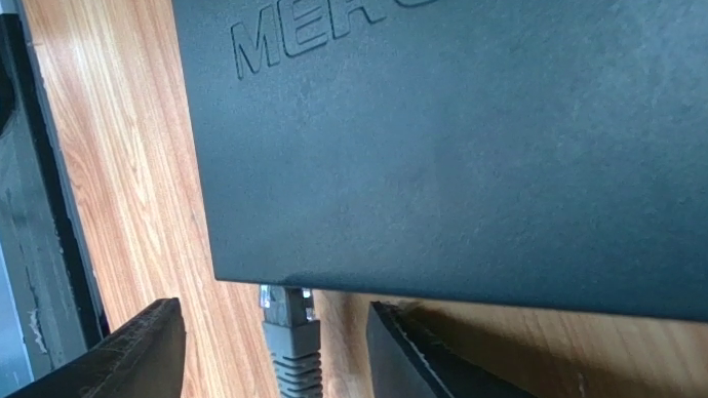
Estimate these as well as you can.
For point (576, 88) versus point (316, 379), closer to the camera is point (576, 88).
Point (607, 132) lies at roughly 8 centimetres from the camera.
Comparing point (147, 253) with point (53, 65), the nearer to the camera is point (147, 253).
